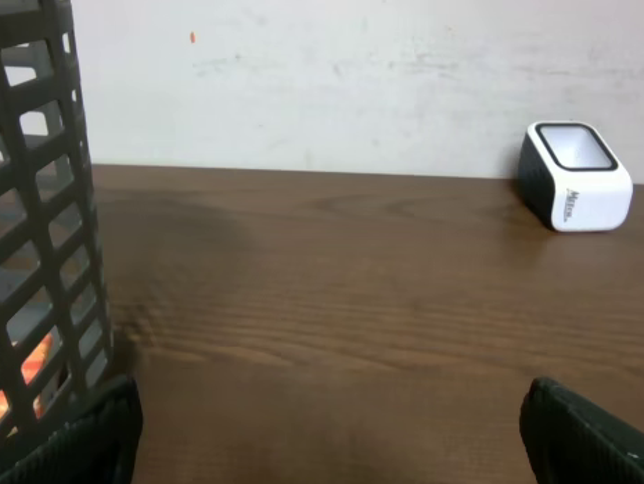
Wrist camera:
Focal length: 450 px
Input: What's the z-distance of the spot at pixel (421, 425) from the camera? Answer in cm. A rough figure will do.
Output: 27 cm.
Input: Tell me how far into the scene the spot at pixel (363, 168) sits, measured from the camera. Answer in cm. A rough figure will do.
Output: 61 cm.
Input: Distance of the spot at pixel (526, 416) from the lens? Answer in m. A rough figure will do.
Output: 0.09 m.
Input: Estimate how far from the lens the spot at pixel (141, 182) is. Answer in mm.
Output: 563 mm.
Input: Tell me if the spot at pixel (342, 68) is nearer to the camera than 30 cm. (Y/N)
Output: N.
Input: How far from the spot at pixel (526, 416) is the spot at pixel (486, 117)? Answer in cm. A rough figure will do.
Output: 53 cm.
